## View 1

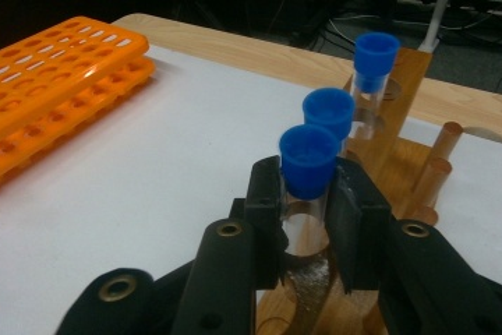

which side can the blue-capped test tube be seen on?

right

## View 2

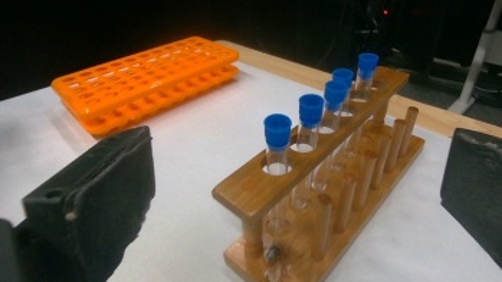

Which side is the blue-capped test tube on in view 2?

right

